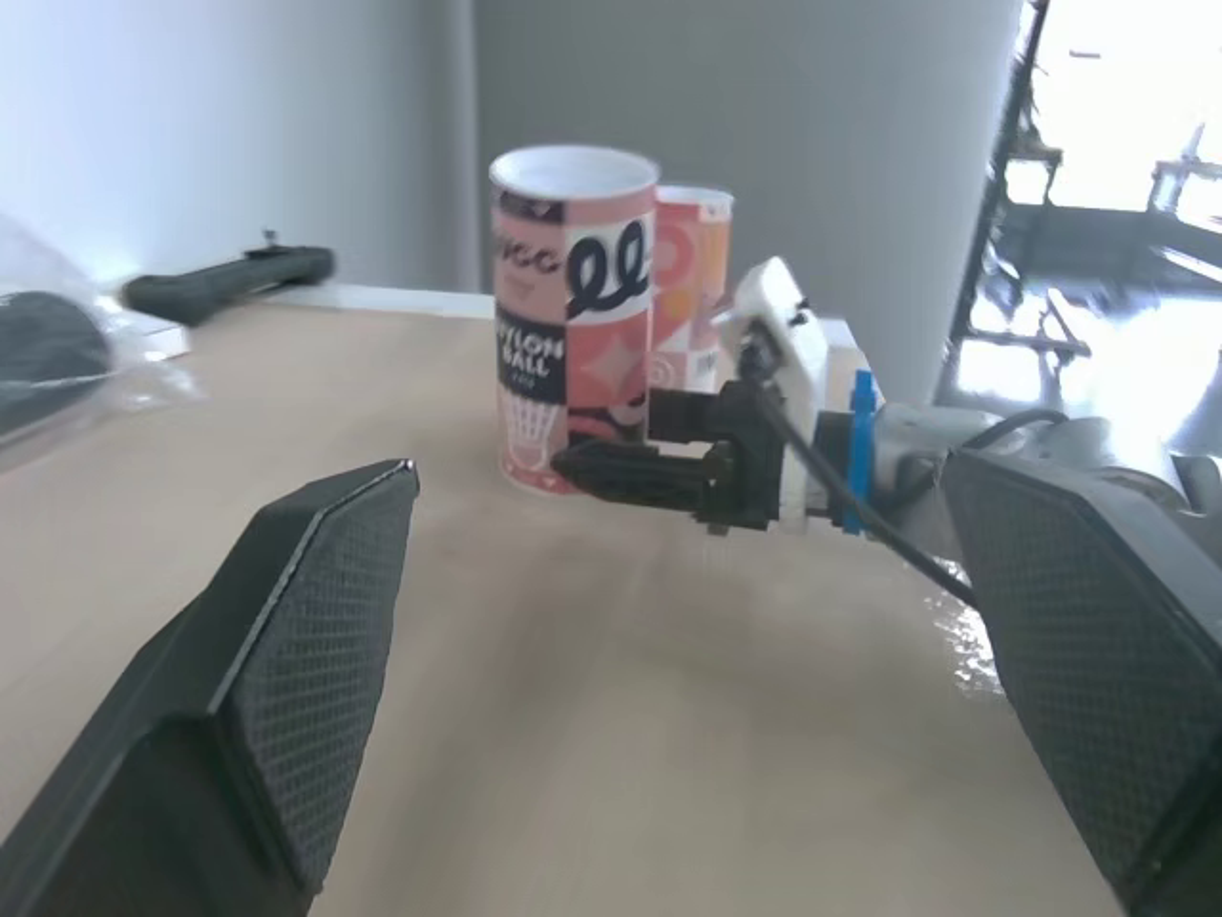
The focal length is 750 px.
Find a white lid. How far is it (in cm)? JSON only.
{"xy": [592, 163], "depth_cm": 35.1}
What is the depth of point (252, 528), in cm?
7.3
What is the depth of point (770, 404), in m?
0.32
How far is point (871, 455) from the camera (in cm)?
31.6
